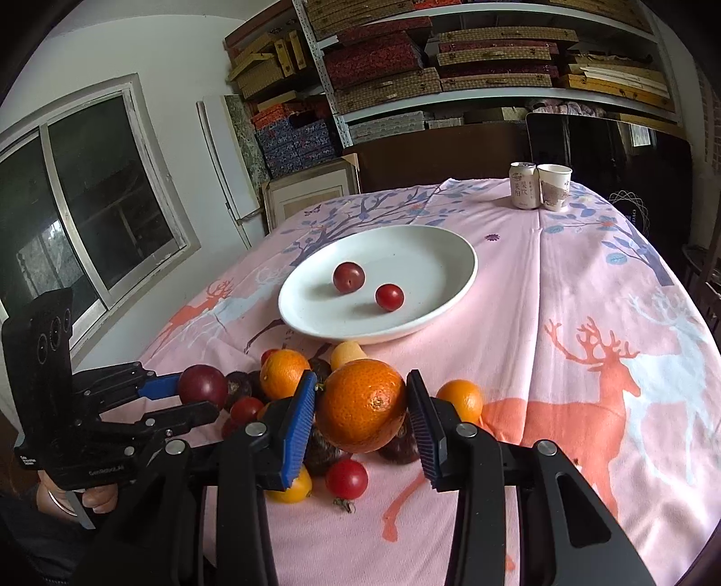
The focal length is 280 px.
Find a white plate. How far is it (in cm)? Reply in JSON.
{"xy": [431, 263], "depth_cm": 37.6}
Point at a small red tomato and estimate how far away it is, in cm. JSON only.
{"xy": [389, 295], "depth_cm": 30.3}
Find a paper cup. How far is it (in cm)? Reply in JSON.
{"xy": [554, 177], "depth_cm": 38.4}
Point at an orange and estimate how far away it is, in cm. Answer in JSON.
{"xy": [361, 405], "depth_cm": 10.6}
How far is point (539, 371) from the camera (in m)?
0.199
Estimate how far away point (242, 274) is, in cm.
55.4
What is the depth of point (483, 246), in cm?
39.2
